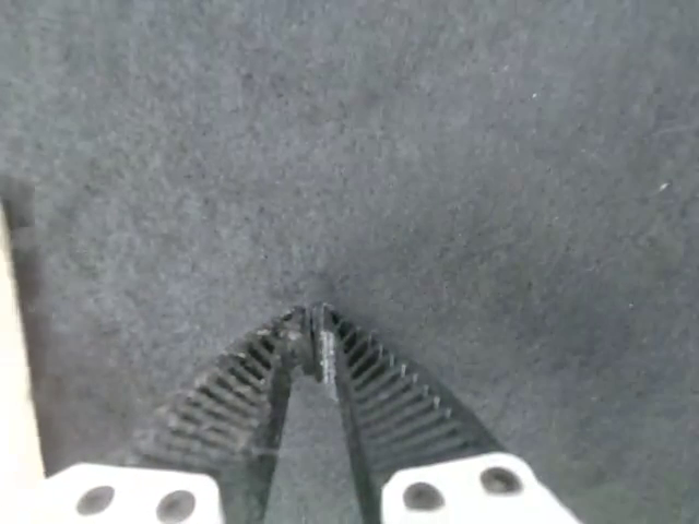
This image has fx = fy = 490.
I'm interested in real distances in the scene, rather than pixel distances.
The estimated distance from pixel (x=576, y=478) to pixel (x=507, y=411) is 3.4 cm.
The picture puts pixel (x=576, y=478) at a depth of 15.2 cm.
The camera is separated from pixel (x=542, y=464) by 15.0 cm.
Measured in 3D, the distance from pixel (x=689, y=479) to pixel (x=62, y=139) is 20.3 cm.
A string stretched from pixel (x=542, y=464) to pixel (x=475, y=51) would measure 11.9 cm.
